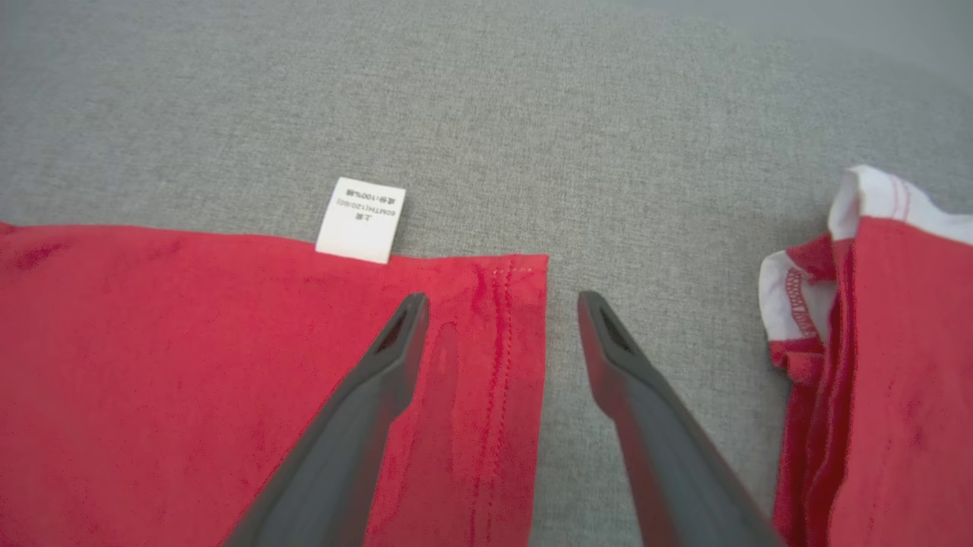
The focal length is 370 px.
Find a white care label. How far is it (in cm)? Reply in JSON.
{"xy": [361, 221], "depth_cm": 14.2}
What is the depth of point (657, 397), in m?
0.072
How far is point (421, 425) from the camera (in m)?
0.124
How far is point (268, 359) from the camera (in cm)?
12.8
